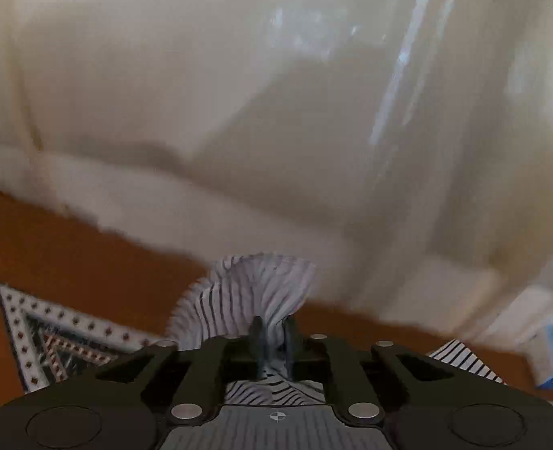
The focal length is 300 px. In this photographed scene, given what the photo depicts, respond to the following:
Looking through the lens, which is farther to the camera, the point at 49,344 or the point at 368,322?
the point at 368,322

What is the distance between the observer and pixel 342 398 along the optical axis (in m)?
0.06

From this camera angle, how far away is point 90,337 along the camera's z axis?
0.813ft

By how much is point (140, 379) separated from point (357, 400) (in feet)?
0.18

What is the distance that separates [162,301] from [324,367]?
26.2 cm

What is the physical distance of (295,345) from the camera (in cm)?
9.8

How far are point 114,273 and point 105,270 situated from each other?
12mm

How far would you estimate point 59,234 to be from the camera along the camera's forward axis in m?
0.33

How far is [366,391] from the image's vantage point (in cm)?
6.3

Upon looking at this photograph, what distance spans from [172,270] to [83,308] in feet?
0.38

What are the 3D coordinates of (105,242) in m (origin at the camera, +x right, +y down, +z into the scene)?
(-0.219, 0.019, 0.343)

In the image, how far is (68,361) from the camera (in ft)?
0.72

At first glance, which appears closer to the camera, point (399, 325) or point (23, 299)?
point (23, 299)

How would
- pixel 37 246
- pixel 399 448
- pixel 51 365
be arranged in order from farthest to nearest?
pixel 37 246
pixel 51 365
pixel 399 448

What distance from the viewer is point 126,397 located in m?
0.06

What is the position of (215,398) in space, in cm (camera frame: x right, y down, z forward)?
(-1.4, 4.1, 6.2)

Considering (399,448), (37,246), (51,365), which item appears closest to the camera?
(399,448)

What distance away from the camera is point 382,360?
7.7 centimetres

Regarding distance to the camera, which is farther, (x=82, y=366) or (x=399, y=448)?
(x=82, y=366)

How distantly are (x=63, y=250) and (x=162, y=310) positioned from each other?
165mm

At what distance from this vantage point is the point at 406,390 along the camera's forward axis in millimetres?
59

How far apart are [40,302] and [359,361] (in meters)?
0.34

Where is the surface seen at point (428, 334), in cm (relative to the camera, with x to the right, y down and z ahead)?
(20.3, 14.1, 34.5)
